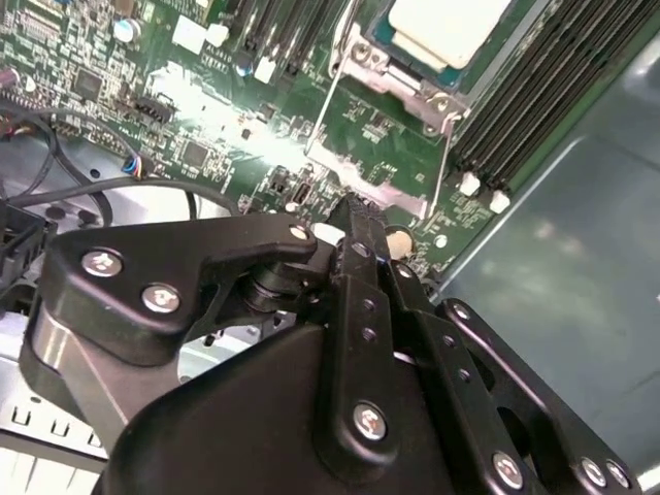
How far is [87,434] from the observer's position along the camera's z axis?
21.2cm

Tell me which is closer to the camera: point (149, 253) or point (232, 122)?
point (149, 253)

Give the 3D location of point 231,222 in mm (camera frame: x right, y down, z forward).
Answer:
(-24, -6, 102)

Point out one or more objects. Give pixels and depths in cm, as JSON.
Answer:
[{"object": "cpu cover", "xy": [404, 75], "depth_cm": 19.1}]

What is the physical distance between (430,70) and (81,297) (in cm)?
17.8

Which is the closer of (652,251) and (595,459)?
(595,459)

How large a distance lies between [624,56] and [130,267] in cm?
22.9

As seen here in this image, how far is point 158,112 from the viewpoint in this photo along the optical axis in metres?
0.20

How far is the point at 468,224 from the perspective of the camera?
0.24 m

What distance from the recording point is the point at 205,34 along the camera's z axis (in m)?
0.19

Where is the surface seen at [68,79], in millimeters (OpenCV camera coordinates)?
(-126, -80, 196)

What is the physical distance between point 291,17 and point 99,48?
0.09 metres

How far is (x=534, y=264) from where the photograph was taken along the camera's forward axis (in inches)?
7.67

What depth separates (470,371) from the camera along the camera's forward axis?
0.286 ft

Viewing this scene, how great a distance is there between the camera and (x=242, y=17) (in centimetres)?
17.8

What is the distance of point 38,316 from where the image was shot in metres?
0.07

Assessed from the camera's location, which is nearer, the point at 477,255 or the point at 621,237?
the point at 621,237

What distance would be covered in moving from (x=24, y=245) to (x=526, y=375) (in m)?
0.19
